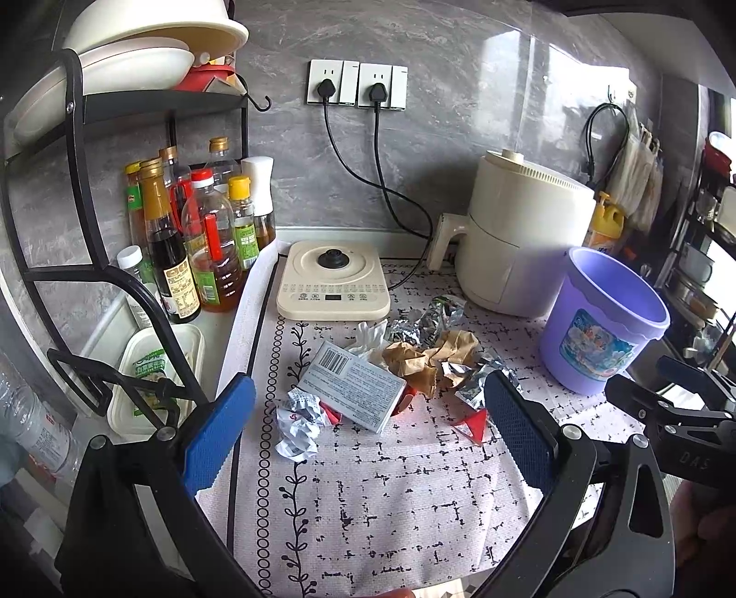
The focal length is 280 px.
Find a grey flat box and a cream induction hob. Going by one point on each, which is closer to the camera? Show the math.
Grey flat box: pixel (351, 385), depth ≈ 28.9 cm
Cream induction hob: pixel (334, 288), depth ≈ 44.1 cm
Compare the depths: 28.9 < 44.1
Closer: grey flat box
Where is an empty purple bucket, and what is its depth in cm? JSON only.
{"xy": [600, 322], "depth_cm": 25.6}
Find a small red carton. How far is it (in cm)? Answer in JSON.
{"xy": [472, 422], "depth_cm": 26.0}
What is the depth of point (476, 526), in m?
0.191
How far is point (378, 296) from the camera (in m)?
0.433
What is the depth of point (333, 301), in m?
0.414
